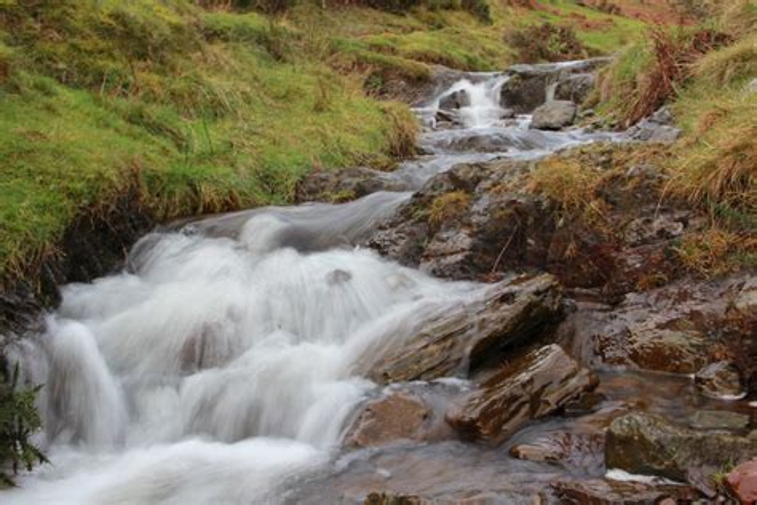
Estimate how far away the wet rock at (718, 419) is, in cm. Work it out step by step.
Opposite edges: (688, 419), (749, 421)
True span: about 35.0 cm
Span in pixels = sqrt((749 - 688)^2 + (421 - 419)^2) = 61 px
Focal length: about 700 px
Distance from the camera = focal length * true span / span in pixels = 700 * 35.0 / 61 = 401.6 cm
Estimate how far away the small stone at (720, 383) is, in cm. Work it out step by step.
Opposite edges: (694, 381), (742, 381)
True span: about 31.2 cm
Span in pixels = 742 - 694 = 48 px
Distance from the camera = focal length * true span / span in pixels = 700 * 31.2 / 48 = 455.0 cm
